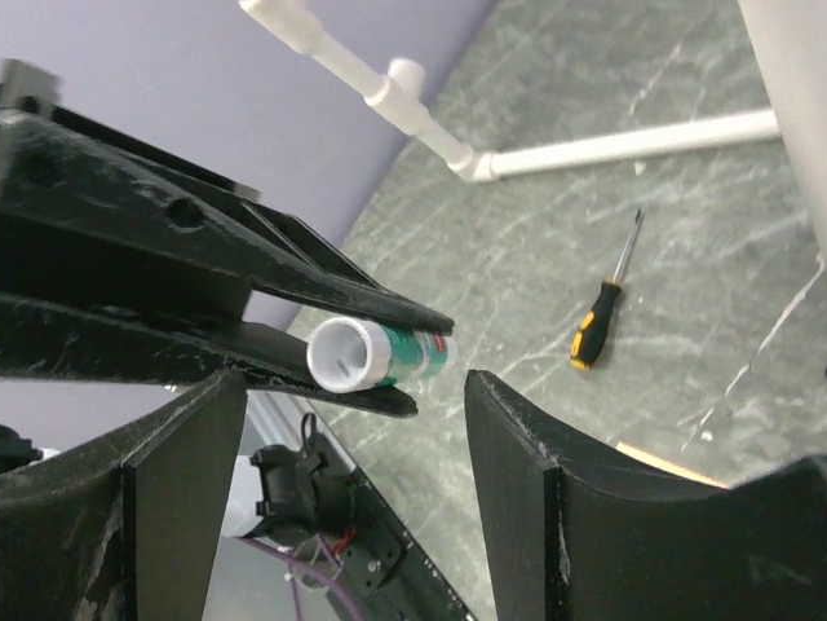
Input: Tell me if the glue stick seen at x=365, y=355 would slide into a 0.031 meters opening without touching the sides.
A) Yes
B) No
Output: A) Yes
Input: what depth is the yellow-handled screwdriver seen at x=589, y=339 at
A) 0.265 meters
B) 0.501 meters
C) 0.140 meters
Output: B) 0.501 meters
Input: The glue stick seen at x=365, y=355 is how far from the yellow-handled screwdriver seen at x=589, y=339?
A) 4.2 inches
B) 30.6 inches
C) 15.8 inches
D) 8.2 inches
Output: C) 15.8 inches
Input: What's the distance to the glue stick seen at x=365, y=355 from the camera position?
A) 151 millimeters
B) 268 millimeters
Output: A) 151 millimeters
